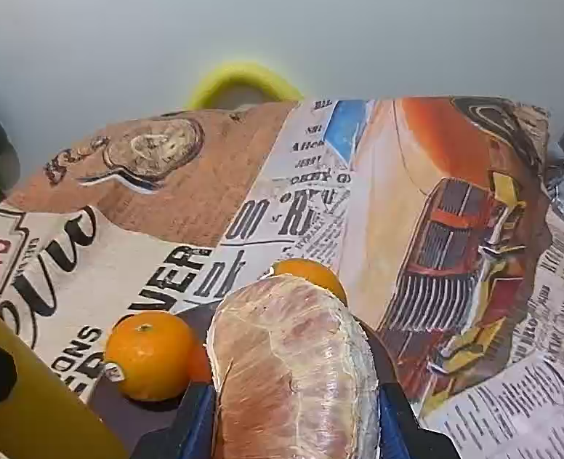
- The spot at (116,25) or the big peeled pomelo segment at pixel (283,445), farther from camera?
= spot at (116,25)
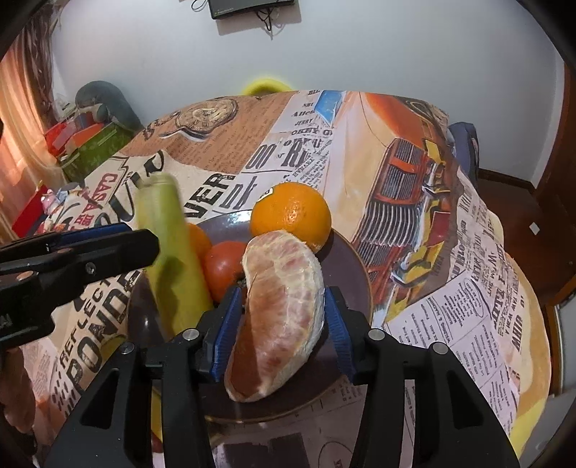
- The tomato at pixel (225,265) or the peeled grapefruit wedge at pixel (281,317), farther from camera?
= tomato
